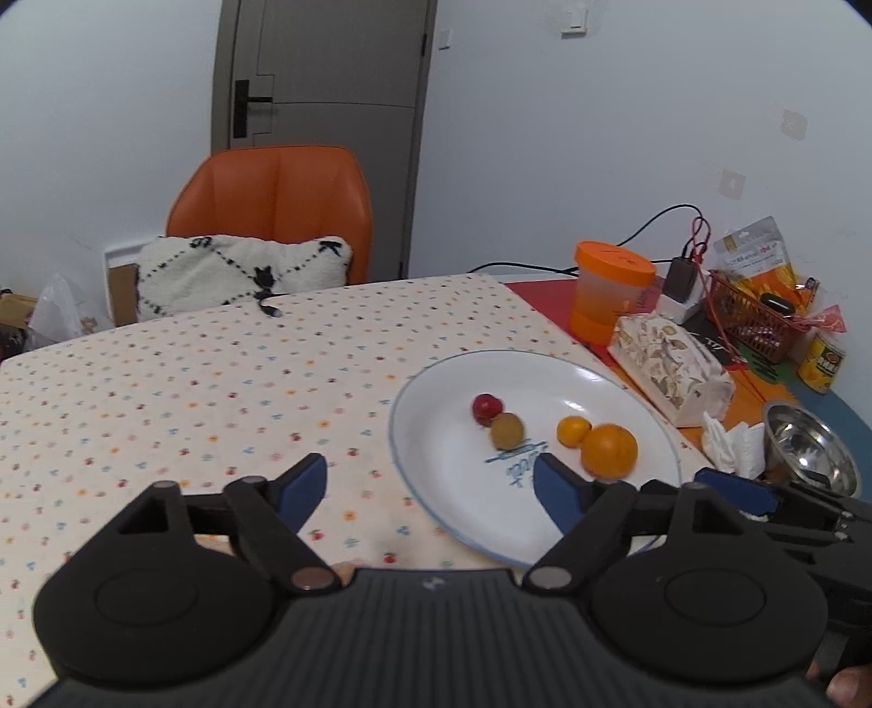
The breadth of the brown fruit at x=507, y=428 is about 1.0 inches.
